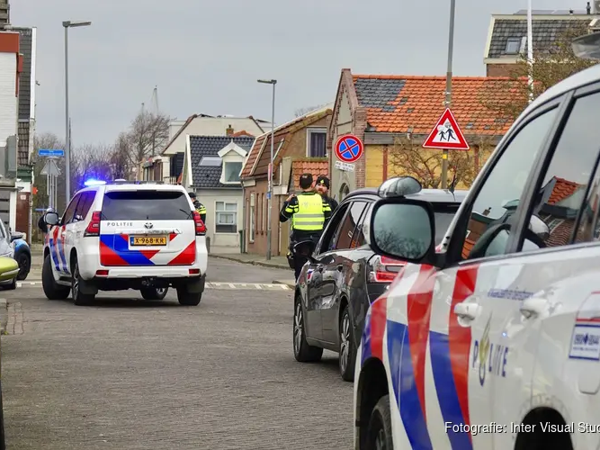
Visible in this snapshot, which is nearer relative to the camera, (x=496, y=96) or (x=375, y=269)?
(x=375, y=269)

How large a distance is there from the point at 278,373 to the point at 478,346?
7.84 m

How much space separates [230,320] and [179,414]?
28.3ft

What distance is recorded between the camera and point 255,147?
243ft

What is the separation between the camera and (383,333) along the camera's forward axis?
5.03 m

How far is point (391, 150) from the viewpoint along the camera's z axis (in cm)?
3842

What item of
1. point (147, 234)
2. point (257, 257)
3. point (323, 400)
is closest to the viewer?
point (323, 400)

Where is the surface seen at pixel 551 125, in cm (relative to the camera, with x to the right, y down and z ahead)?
(71, -28, 369)

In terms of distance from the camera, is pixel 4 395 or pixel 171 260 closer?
pixel 4 395

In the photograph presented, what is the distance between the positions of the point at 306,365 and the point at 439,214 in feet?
9.73

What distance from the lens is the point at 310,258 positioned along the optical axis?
12.1 meters

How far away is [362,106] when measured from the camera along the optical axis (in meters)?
44.1

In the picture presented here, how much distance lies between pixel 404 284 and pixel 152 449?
10.2 feet

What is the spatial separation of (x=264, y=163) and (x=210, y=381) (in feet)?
187

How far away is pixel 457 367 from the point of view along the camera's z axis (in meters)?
3.90

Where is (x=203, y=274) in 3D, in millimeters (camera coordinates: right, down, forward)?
(-1490, 773, 20100)

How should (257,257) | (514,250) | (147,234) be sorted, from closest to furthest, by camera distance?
(514,250)
(147,234)
(257,257)

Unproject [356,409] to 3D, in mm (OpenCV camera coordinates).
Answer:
(232, 752, 5310)

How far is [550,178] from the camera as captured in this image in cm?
357

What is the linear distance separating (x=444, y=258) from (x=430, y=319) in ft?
0.74

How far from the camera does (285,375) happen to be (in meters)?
11.3

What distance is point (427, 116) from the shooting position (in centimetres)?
4403

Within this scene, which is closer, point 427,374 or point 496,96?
point 427,374
